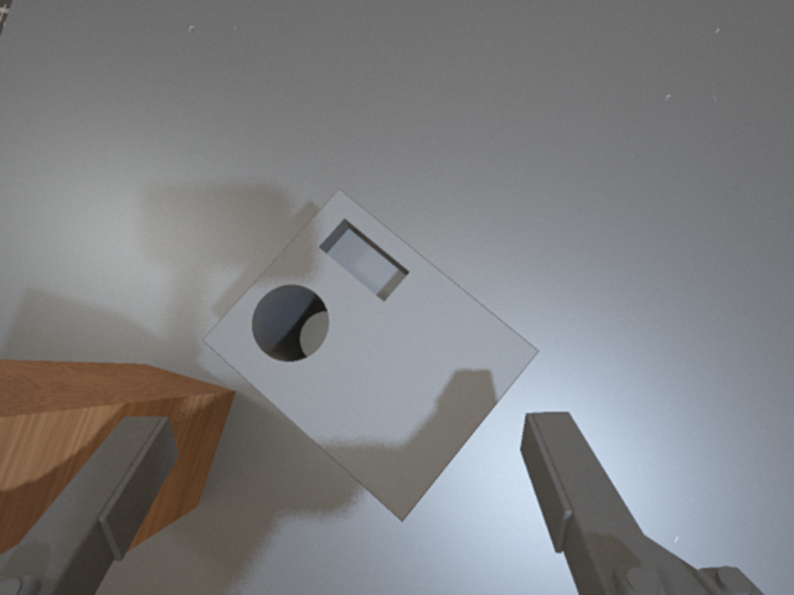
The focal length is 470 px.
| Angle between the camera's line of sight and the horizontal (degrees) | 81° |
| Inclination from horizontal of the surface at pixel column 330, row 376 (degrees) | 0° |
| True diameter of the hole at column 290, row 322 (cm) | 2.7 cm |
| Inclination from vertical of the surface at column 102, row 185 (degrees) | 90° |
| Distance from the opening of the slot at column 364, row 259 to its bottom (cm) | 1.3 cm |
